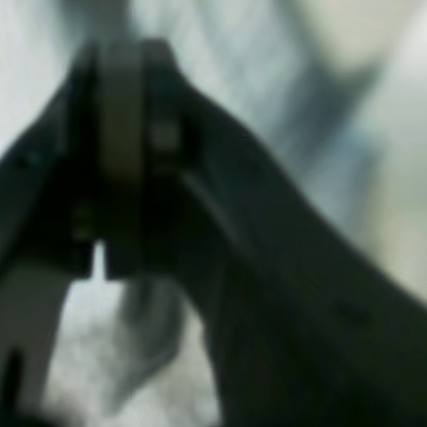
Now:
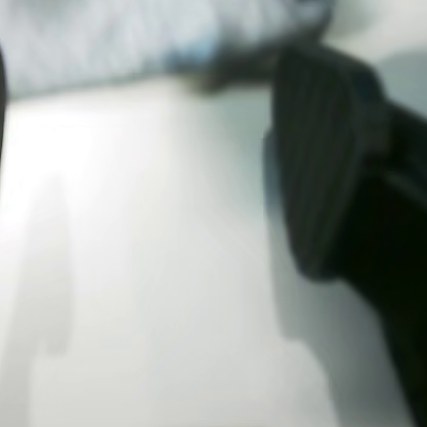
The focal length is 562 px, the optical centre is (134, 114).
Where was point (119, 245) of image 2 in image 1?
out of view
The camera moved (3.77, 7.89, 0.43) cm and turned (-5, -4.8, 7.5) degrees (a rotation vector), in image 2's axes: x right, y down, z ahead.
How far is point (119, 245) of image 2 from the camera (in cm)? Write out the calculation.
Same point in image 1: out of view, so can't triangulate
Depth ≈ 17.7 cm
